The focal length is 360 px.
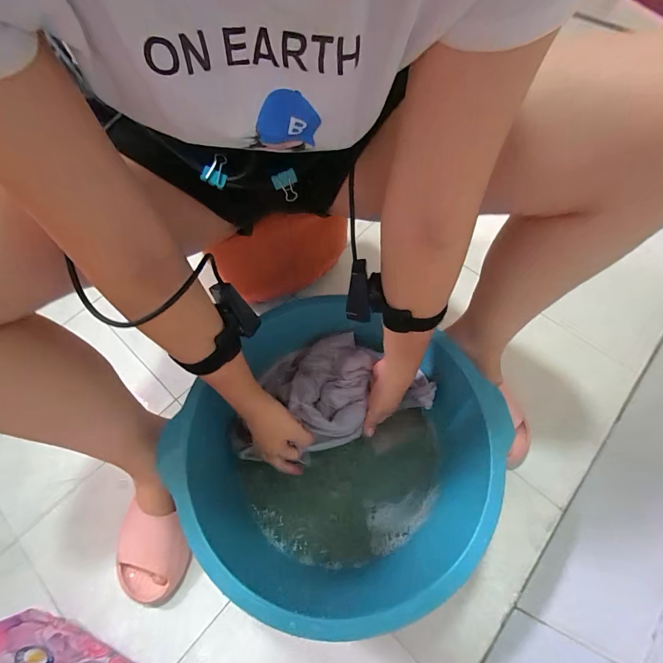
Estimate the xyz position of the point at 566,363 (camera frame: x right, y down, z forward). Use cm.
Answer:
(42.6, 5.7, 64.5)

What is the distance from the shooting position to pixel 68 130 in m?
0.229

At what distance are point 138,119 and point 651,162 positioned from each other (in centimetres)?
38.2

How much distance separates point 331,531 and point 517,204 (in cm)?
48.1

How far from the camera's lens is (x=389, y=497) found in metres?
0.533

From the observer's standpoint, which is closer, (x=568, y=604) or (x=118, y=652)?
(x=568, y=604)

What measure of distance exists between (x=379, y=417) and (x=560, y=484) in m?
0.313

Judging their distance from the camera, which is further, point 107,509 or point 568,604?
point 107,509

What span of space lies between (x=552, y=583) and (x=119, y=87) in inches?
27.48

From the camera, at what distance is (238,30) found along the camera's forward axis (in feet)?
0.653

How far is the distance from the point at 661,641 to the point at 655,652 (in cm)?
1.1

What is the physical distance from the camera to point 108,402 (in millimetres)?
425

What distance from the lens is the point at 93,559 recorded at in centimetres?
53.0

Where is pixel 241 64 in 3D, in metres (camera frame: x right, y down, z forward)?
(-0.054, -0.160, 0.213)

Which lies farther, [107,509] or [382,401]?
[107,509]

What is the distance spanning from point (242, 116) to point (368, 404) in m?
0.395

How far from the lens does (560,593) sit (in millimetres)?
444

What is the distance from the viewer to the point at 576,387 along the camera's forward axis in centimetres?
61.3

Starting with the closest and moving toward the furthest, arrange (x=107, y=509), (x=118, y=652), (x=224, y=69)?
1. (x=224, y=69)
2. (x=118, y=652)
3. (x=107, y=509)

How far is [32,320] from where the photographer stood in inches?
14.10

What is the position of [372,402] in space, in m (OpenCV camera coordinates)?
(0.058, 0.100, 0.502)

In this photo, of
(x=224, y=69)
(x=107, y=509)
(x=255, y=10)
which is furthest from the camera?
(x=107, y=509)

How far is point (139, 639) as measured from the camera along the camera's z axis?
1.620 ft
